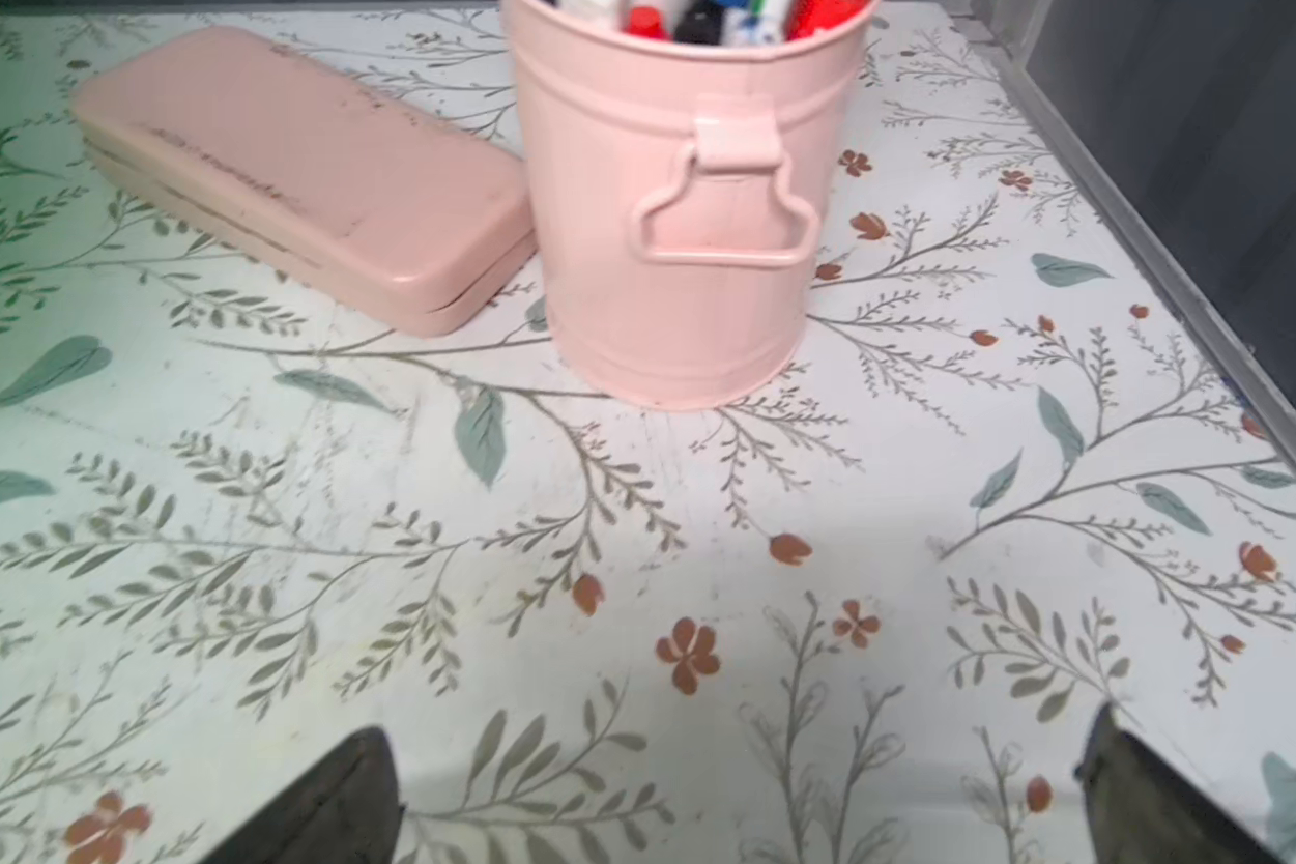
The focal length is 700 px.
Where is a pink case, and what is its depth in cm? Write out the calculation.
Pixel: (303, 182)
Opposite edges: (104, 71), (517, 272)
Apparent span = sqrt((517 - 104)^2 + (272 - 71)^2) = 459 px
Physical span: about 16.3 cm
Depth = focal length * physical span / apparent span = 700 * 16.3 / 459 = 24.9 cm
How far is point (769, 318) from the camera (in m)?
0.215
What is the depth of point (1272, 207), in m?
0.299
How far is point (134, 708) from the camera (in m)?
0.161
